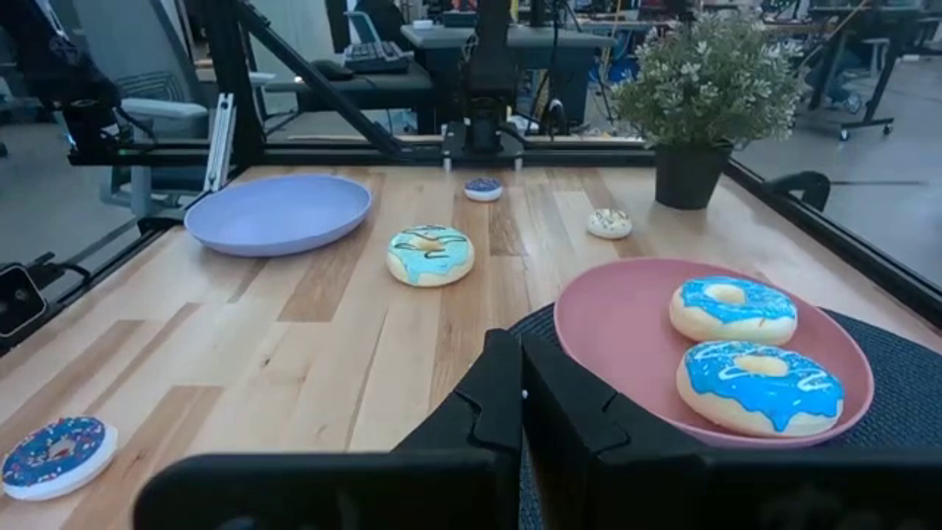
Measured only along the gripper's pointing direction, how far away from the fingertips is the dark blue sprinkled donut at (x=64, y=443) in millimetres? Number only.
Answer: 107
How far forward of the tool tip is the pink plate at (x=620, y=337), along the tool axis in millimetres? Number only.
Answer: 210
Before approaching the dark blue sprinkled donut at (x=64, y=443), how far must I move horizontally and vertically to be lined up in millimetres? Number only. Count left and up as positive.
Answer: [230, -122]
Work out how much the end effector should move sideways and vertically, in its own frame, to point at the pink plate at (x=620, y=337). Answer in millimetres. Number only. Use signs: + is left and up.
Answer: [-95, -114]
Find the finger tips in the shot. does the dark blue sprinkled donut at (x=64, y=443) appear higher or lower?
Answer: lower
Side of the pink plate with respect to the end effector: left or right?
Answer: right
